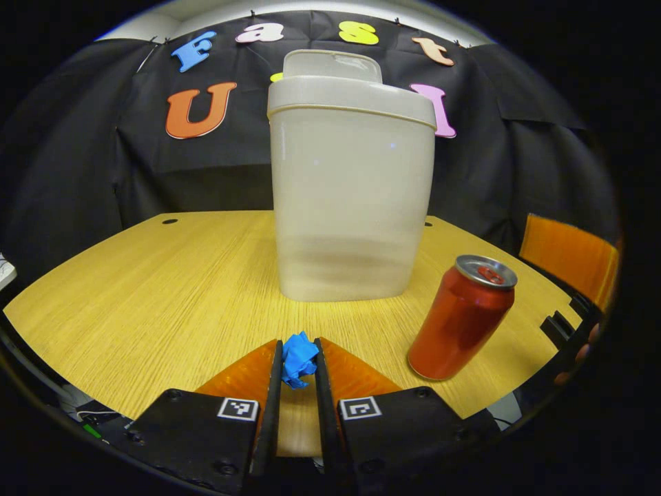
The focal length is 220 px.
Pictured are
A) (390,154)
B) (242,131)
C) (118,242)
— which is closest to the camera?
(390,154)

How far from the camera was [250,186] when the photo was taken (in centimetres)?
65.1

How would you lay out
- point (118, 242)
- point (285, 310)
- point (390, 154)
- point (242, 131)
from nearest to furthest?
1. point (390, 154)
2. point (285, 310)
3. point (118, 242)
4. point (242, 131)

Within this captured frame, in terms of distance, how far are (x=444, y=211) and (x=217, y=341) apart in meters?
0.843

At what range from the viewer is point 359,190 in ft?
0.676

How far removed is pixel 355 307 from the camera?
256 mm

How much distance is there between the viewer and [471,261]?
146 millimetres

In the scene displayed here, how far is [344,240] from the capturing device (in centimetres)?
23.0

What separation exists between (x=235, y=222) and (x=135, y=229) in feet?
1.015

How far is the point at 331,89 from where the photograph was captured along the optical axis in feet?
0.498

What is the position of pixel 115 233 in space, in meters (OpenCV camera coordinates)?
(-0.810, -0.074, 0.532)

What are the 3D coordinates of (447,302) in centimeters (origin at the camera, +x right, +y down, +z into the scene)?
(8.3, 4.2, 13.4)

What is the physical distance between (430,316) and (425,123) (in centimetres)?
20.9

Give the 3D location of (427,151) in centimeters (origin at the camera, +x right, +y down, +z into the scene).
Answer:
(10.7, -11.6, 19.8)

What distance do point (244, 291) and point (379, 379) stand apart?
0.220m

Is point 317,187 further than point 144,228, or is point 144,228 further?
point 144,228

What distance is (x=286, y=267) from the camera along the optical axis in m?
0.240

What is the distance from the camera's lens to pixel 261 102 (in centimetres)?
56.7

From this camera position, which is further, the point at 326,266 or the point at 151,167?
the point at 151,167

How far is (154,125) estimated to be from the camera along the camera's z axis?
491 millimetres

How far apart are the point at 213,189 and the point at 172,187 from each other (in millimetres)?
165

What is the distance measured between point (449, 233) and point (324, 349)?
0.580 metres

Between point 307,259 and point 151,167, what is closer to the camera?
point 307,259
